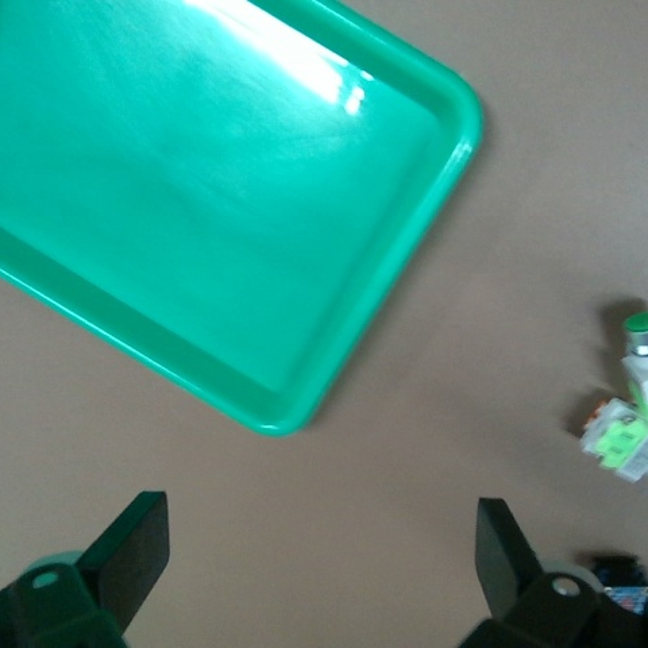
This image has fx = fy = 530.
(1) In your own frame, how far and which ways do you need to move to touch the green plastic tray at (x=212, y=178)?
Solution: left by 8.1 centimeters, up by 14.3 centimeters and forward by 18.0 centimeters
